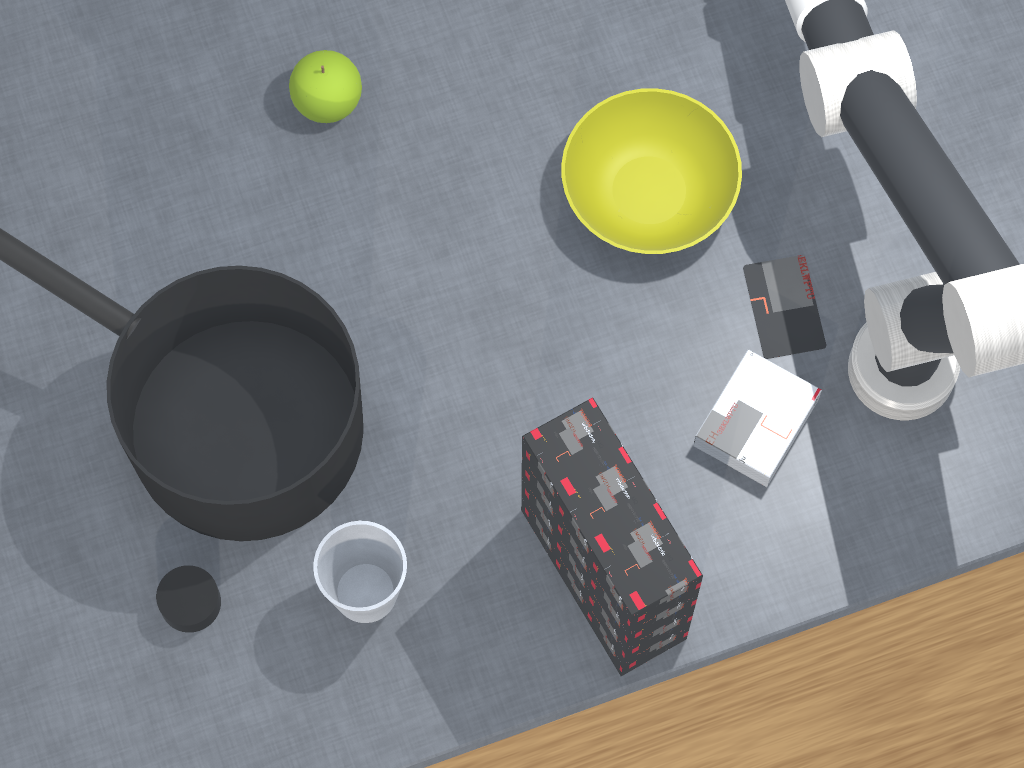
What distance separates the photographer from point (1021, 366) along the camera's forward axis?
2219mm

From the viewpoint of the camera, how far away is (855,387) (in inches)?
86.56

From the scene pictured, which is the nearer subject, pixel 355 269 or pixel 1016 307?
pixel 1016 307

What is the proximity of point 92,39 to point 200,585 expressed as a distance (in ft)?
1.683

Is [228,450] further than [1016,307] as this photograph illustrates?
Yes

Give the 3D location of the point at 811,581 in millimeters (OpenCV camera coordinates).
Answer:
(244, 161, 2158)

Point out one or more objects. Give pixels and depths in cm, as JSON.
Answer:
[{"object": "pot", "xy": [226, 394], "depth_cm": 220.7}, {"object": "cup", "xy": [361, 570], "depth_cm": 215.7}]

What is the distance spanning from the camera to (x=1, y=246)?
6.916 ft

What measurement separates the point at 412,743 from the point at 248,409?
313 millimetres

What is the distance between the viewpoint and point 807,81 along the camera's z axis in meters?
2.089

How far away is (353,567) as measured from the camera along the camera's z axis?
215.8cm

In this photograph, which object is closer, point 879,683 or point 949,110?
point 949,110

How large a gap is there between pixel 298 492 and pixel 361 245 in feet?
0.883

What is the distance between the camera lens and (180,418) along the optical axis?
7.217 ft

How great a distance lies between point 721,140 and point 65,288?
1.857 feet

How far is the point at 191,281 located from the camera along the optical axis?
2128mm

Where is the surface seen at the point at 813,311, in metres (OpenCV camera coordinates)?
(0.254, -0.061, 2.234)

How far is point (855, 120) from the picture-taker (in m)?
2.030
